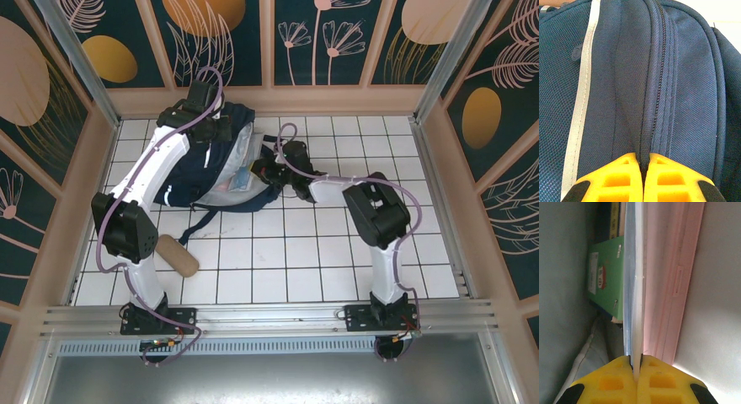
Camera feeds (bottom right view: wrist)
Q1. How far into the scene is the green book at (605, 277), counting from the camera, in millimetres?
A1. ~223 mm

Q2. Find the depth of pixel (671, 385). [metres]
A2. ~0.069 m

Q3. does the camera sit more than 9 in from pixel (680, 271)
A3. No

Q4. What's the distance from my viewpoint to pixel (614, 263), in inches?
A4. ~7.9 in

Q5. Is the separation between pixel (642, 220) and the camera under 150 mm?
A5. Yes

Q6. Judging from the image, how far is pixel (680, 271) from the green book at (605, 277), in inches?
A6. ~4.3 in

